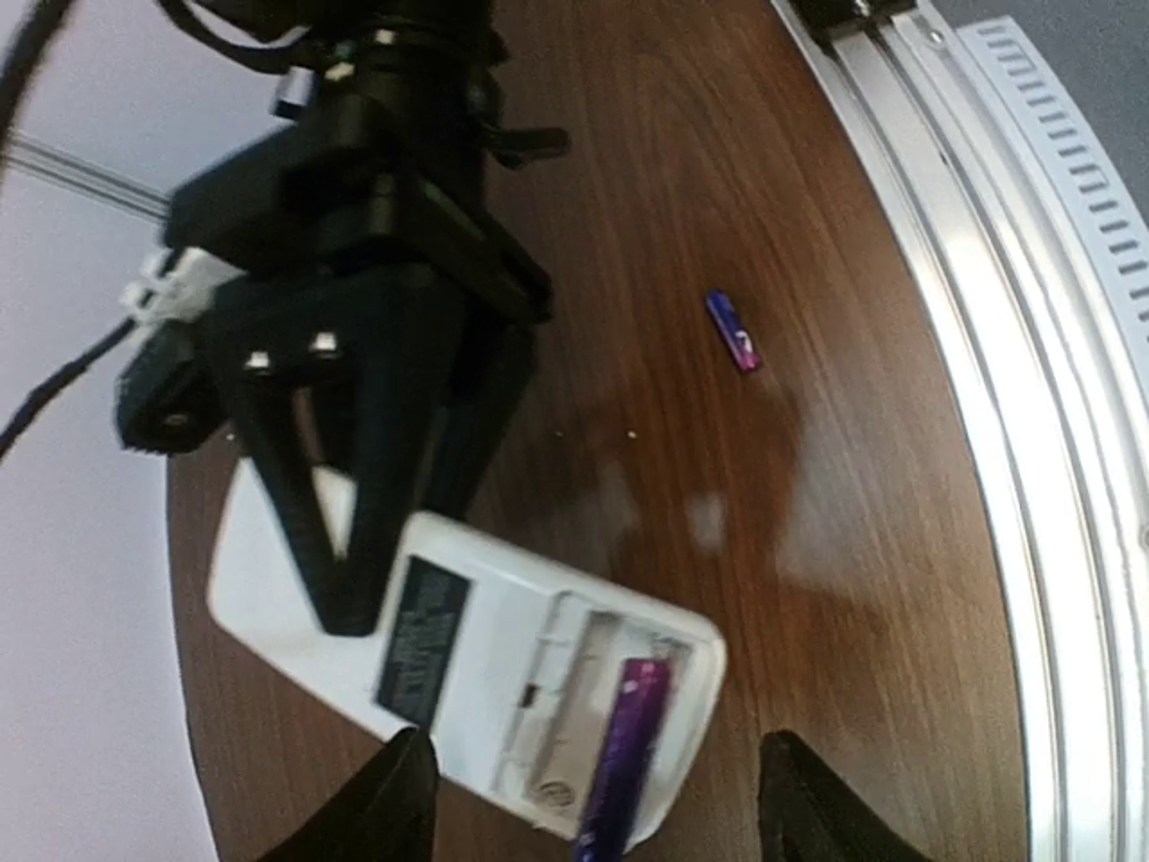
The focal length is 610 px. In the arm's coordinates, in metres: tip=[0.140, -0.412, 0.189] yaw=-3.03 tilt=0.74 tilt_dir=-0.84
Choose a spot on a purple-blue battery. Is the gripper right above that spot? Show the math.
Purple-blue battery: at (643, 690)
Spot straight below the gripper: (632, 739)
Offset right in the image ≈ 0.001 m
Offset up in the image ≈ 0.010 m
Image right, in the arm's axes = (cos(yaw), sin(yaw)) = (cos(-3.03), sin(-3.03)) = (-0.994, -0.111)
Image up, in the arm's axes = (-sin(yaw), cos(yaw)) = (0.111, -0.994)
Move = offset right × image right + offset up × image up = 0.001 × (-0.994, -0.111) + 0.010 × (0.111, -0.994) = (0.000, -0.010) m
Goal = tip + move = (0.140, -0.412) + (0.000, -0.010) = (0.140, -0.422) m
Distance to move = √(0.000² + (-0.010)²) = 0.010 m
Lined up (within 0.02 m)? 0.010 < 0.02, so yes
